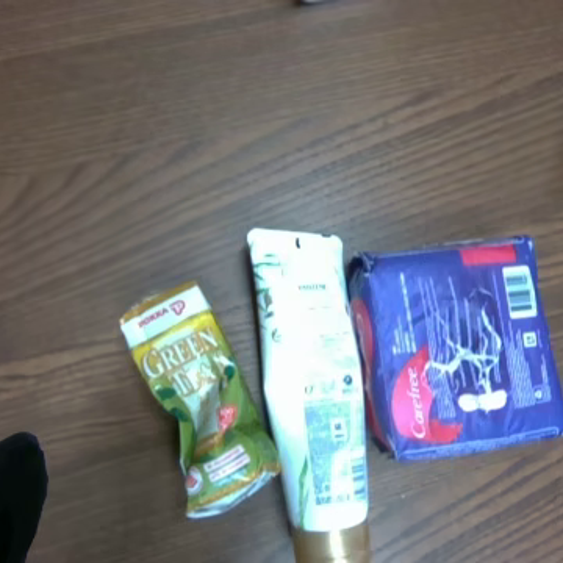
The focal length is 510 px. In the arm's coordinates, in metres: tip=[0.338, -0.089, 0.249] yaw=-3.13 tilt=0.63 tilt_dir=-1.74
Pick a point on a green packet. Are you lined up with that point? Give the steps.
Green packet: pixel (183, 357)
Going straight down, the gripper lands at: (253, 396)
Error right in the picture: about -0.042 m
Error up in the picture: about 0.023 m
Picture right, in the arm's axes = (cos(yaw), sin(yaw)) = (cos(-3.13), sin(-3.13)) = (-1.000, -0.012)
Picture up, in the arm's axes = (-sin(yaw), cos(yaw)) = (0.012, -1.000)
Move = error right * picture right + error up * picture up = -0.042 * (-1.000, -0.012) + 0.023 * (0.012, -1.000) = (0.042, -0.022) m
New position = tip + move = (0.338, -0.089) + (0.042, -0.022) = (0.380, -0.111) m
Distance to move = sqrt(0.042^2 + (-0.022)^2) = 0.047 m
Lined up (within 0.02 m)? 0.047 >= 0.02, so no
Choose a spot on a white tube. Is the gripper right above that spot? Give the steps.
White tube: pixel (311, 380)
Going straight down, the gripper lands at: (253, 396)
Error right in the picture: about 0.036 m
Error up in the picture: about 0.010 m
Picture right, in the arm's axes = (cos(yaw), sin(yaw)) = (cos(-3.13), sin(-3.13)) = (-1.000, -0.012)
Picture up, in the arm's axes = (-sin(yaw), cos(yaw)) = (0.012, -1.000)
Move = error right * picture right + error up * picture up = 0.036 * (-1.000, -0.012) + 0.010 * (0.012, -1.000) = (-0.036, -0.010) m
New position = tip + move = (0.338, -0.089) + (-0.036, -0.010) = (0.302, -0.099) m
Distance to move = sqrt((-0.036)^2 + (-0.010)^2) = 0.037 m
Lined up (within 0.02 m)? 0.037 >= 0.02, so no
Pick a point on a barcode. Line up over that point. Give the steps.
Barcode: pixel (521, 294)
Going straight down, the gripper lands at: (253, 396)
Error right in the picture: about 0.167 m
Error up in the picture: about 0.064 m
Picture right, in the arm's axes = (cos(yaw), sin(yaw)) = (cos(-3.13), sin(-3.13)) = (-1.000, -0.012)
Picture up, in the arm's axes = (-sin(yaw), cos(yaw)) = (0.012, -1.000)
Move = error right * picture right + error up * picture up = 0.167 * (-1.000, -0.012) + 0.064 * (0.012, -1.000) = (-0.166, -0.066) m
New position = tip + move = (0.338, -0.089) + (-0.166, -0.066) = (0.172, -0.155) m
Distance to move = sqrt((-0.166)^2 + (-0.066)^2) = 0.179 m
Already lined up (within 0.02 m)? 0.179 >= 0.02, so no
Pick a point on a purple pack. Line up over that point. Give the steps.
Purple pack: pixel (465, 398)
Going straight down, the gripper lands at: (253, 396)
Error right in the picture: about 0.126 m
Error up in the picture: about 0.001 m
Picture right, in the arm's axes = (cos(yaw), sin(yaw)) = (cos(-3.13), sin(-3.13)) = (-1.000, -0.012)
Picture up, in the arm's axes = (-sin(yaw), cos(yaw)) = (0.012, -1.000)
Move = error right * picture right + error up * picture up = 0.126 * (-1.000, -0.012) + 0.001 * (0.012, -1.000) = (-0.126, -0.003) m
New position = tip + move = (0.338, -0.089) + (-0.126, -0.003) = (0.212, -0.092) m
Distance to move = sqrt((-0.126)^2 + (-0.003)^2) = 0.126 m
Already lined up (within 0.02 m)? 0.126 >= 0.02, so no
